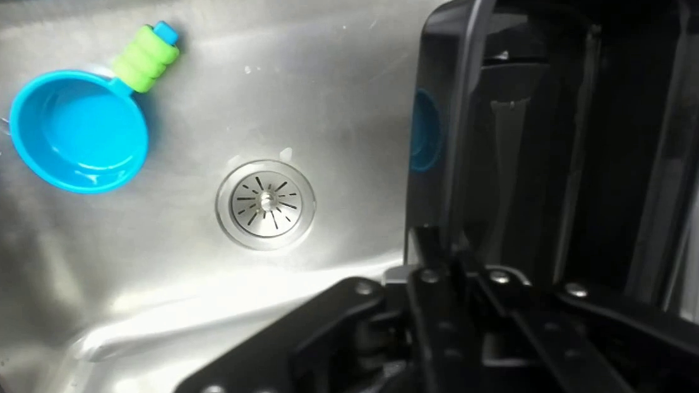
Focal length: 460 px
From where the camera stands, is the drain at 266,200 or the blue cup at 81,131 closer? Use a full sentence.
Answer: Of the two, the drain at 266,200 and the blue cup at 81,131, the one nearest the camera is the blue cup.
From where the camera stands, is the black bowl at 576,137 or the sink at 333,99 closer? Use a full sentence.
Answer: Of the two, the black bowl at 576,137 and the sink at 333,99, the one nearest the camera is the black bowl.
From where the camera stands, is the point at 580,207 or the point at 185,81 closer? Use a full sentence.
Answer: Of the two, the point at 580,207 and the point at 185,81, the one nearest the camera is the point at 580,207.
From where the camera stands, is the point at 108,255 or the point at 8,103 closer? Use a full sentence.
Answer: Of the two, the point at 108,255 and the point at 8,103, the one nearest the camera is the point at 8,103.
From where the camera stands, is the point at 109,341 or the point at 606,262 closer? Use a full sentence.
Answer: Of the two, the point at 109,341 and the point at 606,262, the one nearest the camera is the point at 606,262.
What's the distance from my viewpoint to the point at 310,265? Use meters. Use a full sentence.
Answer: Relative to the camera, the point at 310,265 sits at a depth of 0.583 meters.
